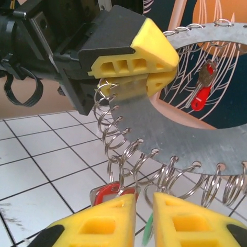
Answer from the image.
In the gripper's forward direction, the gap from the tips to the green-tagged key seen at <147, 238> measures 167 millimeters.
